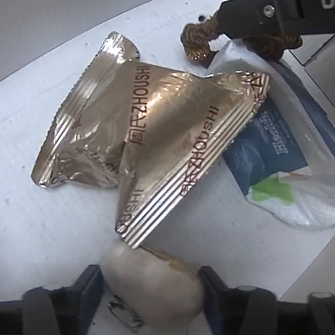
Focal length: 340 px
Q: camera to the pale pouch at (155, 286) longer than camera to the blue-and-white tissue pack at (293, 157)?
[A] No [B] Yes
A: [A] No
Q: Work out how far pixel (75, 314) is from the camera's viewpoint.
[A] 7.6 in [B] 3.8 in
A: [B] 3.8 in
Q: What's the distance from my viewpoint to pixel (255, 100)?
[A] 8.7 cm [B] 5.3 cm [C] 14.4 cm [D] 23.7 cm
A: [C] 14.4 cm
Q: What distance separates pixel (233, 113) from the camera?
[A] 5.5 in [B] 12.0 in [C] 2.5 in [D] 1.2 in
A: [A] 5.5 in
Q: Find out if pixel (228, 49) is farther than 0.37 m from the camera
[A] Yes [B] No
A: [B] No
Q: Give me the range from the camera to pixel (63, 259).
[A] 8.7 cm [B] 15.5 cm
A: [B] 15.5 cm
